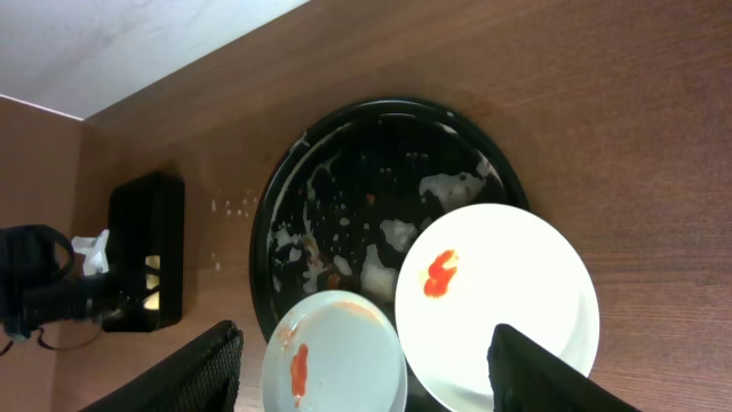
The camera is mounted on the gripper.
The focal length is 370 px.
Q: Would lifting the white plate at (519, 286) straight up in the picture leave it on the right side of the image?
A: yes
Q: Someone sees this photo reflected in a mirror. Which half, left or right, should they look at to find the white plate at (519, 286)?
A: left
